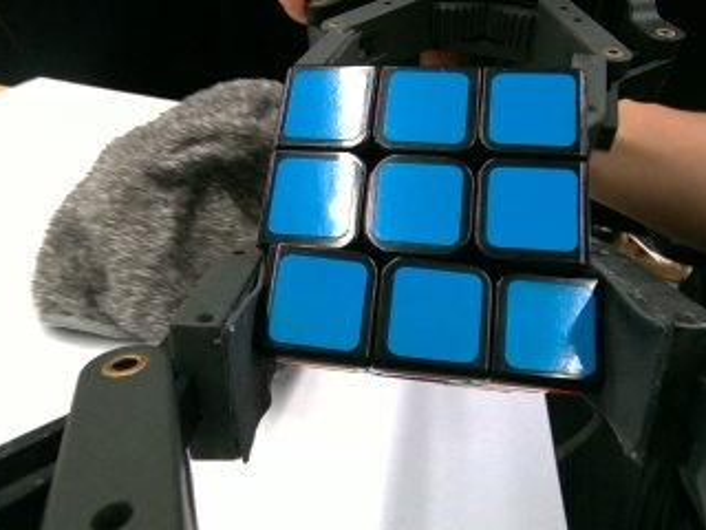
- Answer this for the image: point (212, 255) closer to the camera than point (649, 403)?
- no
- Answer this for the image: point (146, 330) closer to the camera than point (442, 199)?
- no
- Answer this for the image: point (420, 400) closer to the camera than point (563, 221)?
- no
